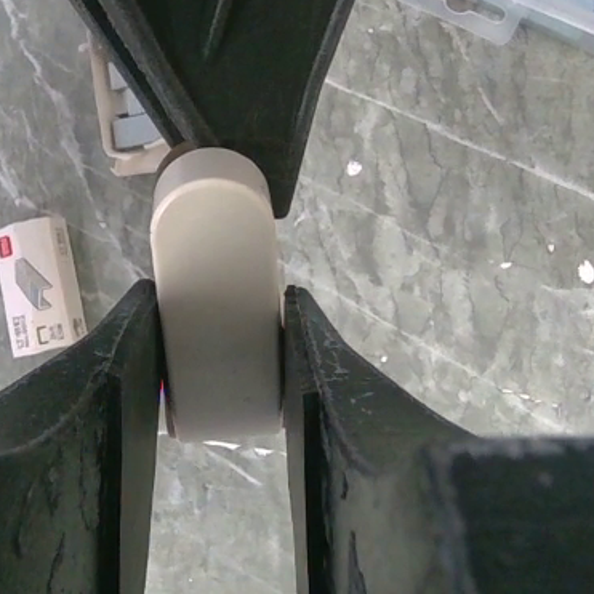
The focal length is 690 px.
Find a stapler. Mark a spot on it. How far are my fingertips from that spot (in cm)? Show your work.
Where the fingertips would meet: pixel (229, 295), depth ≈ 14.9 cm
Stapler: pixel (216, 290), depth ≈ 12.2 cm
Forward = object depth − fingertip depth = 12.2 − 14.9 = -2.7 cm
Right of the fingertips ≈ -0.1 cm
Down from the fingertips ≈ -0.4 cm
Straight-line distance = √(forward² + right² + down²) = √((-2.7)² + (-0.1)² + (-0.4)²) = 2.7 cm
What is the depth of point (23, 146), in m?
0.310
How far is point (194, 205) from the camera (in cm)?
11.6
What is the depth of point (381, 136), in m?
0.275
